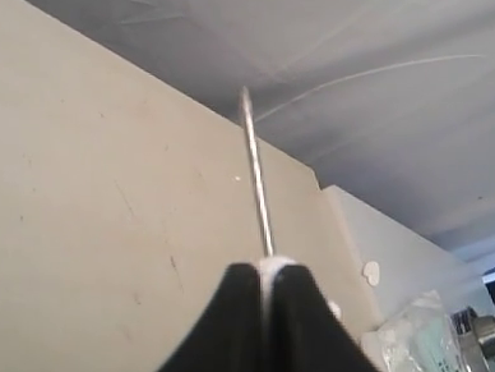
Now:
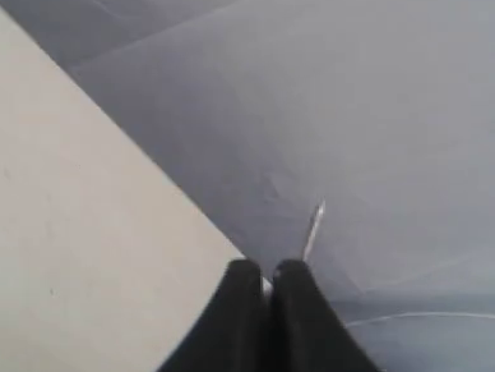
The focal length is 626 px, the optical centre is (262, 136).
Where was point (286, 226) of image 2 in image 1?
[174, 27]
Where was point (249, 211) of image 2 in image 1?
[129, 21]
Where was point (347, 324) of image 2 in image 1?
[271, 110]
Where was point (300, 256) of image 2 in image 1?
[199, 55]
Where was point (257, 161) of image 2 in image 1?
out of view
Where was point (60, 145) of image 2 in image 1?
out of view
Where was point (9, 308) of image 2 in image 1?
out of view
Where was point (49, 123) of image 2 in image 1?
out of view
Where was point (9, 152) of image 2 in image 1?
out of view
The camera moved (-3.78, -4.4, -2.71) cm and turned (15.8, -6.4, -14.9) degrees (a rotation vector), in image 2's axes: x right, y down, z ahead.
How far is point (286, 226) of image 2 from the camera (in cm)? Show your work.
In image 1: (174, 27)
Lens distortion: small
Without the rotation = (174, 27) rotated by (-15.8, 6.4, 14.9) degrees = (253, 190)
Parallax in y = 190 - 226 = -36 px
Pixels from centre = 190 - 136 = 54 px
Depth = (focal length * move down - pixels from centre * move ahead) / parallax = (626 * (-4.4) - 54 * (-2.71)) / (-36) = (-2754.4 - (-146.34)) / (-36) = -2608.06 / (-36) = 72.4 cm
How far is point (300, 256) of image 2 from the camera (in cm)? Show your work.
In image 1: (199, 55)
Lens distortion: small
Without the rotation = (199, 55) rotated by (-15.8, 6.4, 14.9) degrees = (269, 223)
Parallax in y = 223 - 256 = -33 px
Pixels from centre = 223 - 136 = 87 px
Depth = (focal length * move down - pixels from centre * move ahead) / parallax = (626 * (-4.4) - 87 * (-2.71)) / (-33) = (-2754.4 - (-235.77)) / (-33) = -2518.63 / (-33) = 76.3 cm
